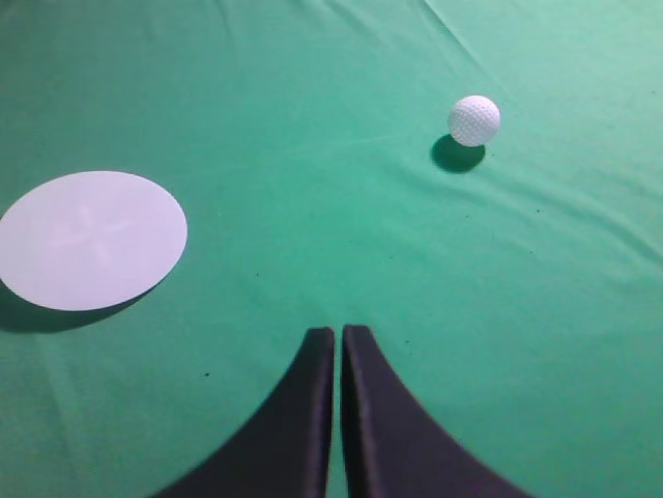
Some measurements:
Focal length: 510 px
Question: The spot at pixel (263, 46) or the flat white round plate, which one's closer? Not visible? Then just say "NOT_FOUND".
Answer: the flat white round plate

